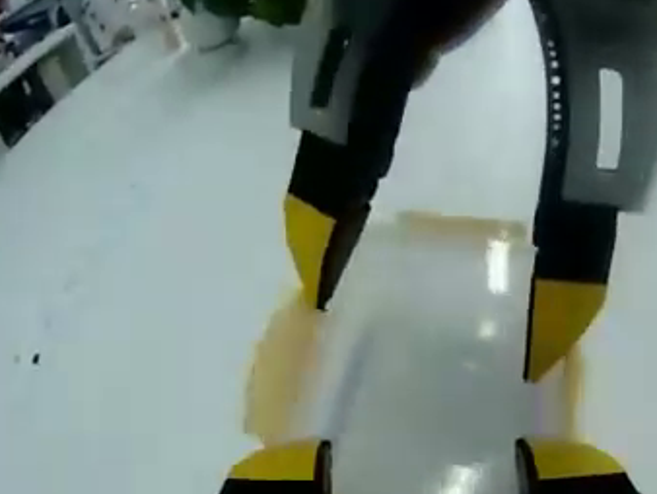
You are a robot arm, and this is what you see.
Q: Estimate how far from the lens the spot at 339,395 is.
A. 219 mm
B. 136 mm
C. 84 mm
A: A.
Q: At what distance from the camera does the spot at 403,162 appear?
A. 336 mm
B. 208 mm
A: A.
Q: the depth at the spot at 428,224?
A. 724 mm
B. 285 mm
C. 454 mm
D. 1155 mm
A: B.
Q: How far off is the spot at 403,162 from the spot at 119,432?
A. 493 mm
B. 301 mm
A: B.
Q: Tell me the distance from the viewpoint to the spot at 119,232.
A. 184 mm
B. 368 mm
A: B.
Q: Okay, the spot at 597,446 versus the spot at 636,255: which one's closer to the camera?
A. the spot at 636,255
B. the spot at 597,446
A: B.
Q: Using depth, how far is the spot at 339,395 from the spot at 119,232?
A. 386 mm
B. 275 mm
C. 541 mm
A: B.
